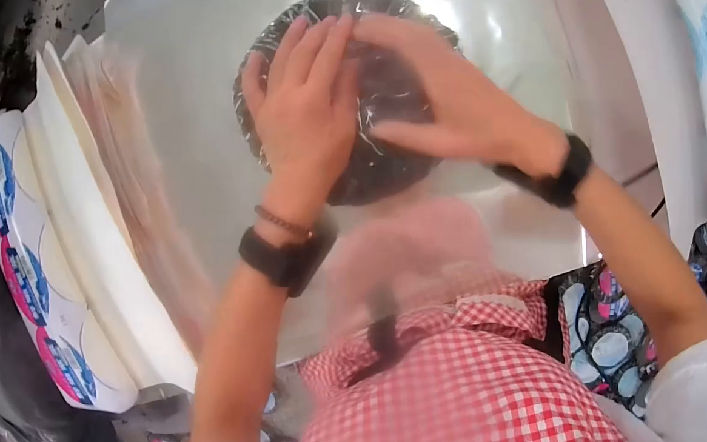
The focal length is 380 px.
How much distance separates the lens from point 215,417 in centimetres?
25.2

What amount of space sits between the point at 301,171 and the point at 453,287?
21.3cm

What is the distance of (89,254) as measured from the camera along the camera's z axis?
39.2cm

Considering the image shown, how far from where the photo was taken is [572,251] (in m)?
0.41

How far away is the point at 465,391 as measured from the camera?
0.632 ft

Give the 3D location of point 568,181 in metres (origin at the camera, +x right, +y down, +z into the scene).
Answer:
(0.152, -0.033, 0.237)

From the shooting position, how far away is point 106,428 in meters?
0.54

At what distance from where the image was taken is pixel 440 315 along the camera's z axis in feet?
1.12

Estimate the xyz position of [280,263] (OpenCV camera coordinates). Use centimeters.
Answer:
(-5.6, 3.2, 28.3)

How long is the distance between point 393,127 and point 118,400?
1.648ft

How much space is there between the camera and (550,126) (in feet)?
0.81

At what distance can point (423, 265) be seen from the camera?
435 mm

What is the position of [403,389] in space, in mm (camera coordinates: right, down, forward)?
(29, 103, 212)

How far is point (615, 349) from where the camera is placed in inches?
42.27
